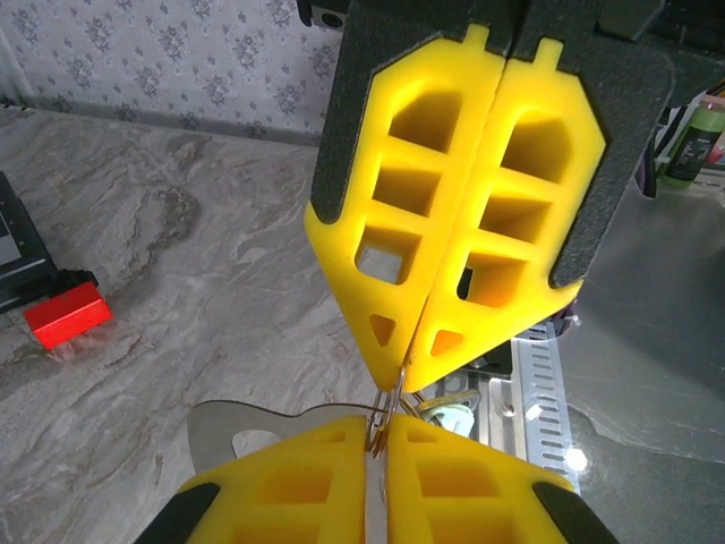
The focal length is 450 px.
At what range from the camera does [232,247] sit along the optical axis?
505mm

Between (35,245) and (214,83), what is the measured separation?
1.270 feet

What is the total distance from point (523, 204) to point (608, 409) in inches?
15.51

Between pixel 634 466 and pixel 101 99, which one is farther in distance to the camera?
pixel 101 99

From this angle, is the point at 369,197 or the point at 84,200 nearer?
the point at 369,197

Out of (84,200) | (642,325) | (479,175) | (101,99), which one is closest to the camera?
(479,175)

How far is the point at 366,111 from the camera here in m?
0.07

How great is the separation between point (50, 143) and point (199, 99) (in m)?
0.23

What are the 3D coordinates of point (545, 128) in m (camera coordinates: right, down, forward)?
(0.030, -0.024, 0.074)

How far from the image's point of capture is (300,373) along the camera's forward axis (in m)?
0.40

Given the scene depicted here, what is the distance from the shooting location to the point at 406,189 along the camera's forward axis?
83 millimetres

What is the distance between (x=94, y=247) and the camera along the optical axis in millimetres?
493

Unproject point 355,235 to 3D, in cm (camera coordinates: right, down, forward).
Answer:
(-0.2, -0.7, 7.7)

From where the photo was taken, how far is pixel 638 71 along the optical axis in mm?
68

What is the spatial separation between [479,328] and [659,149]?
690 mm

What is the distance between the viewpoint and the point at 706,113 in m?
0.58

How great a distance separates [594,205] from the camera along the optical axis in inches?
2.91
